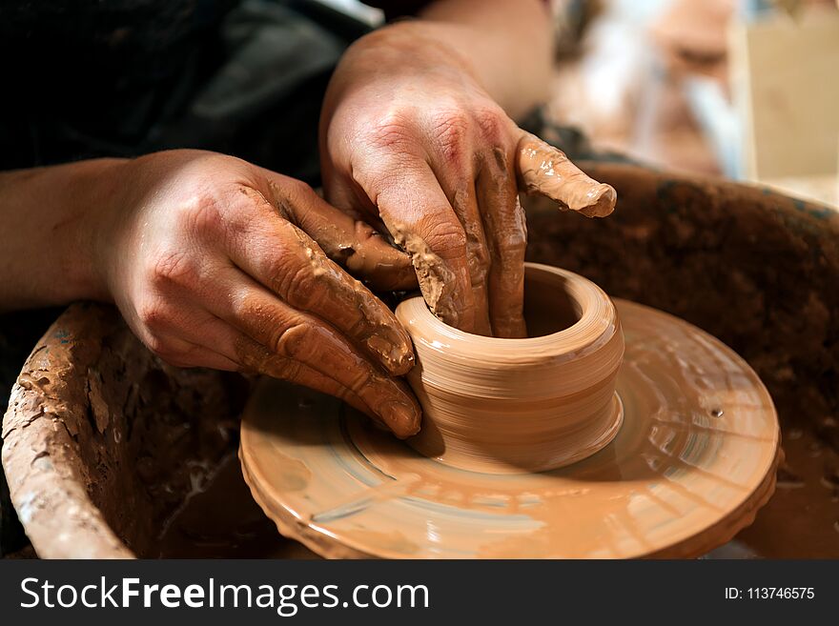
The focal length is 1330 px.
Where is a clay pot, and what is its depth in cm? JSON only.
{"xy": [521, 381], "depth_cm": 59.6}
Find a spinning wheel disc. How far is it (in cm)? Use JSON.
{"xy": [544, 514], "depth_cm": 59.1}
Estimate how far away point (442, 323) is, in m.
0.619
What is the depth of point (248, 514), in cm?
74.1
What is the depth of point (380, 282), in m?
0.643
